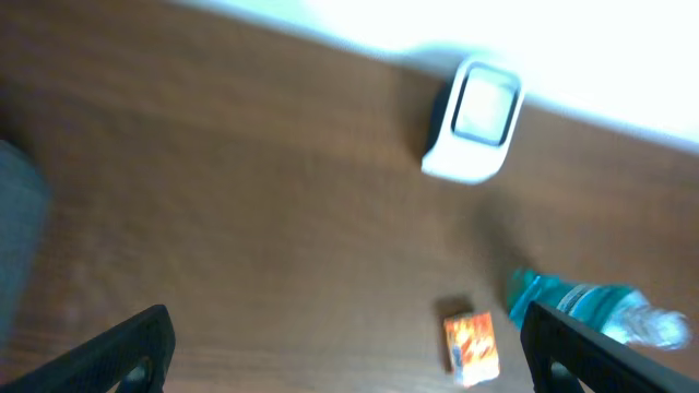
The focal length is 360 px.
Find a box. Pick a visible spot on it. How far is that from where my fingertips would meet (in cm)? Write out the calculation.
Where the fingertips would meet: at (347, 322), depth ≈ 9.5 cm
Box: at (473, 346), depth ≈ 41.5 cm
Forward = object depth − fingertip depth = 41.5 − 9.5 = 32.0 cm
Right of the fingertips ≈ 14.5 cm
Down from the fingertips ≈ 14.2 cm
Total distance = √(forward² + right² + down²) = √(32.0² + 14.5² + 14.2²) = 37.9 cm
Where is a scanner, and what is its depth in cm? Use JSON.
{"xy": [476, 120], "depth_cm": 42.1}
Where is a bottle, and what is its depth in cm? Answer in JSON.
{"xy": [590, 306], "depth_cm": 36.1}
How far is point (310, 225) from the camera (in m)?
0.432
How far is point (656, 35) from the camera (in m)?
0.380
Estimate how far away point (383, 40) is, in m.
0.465
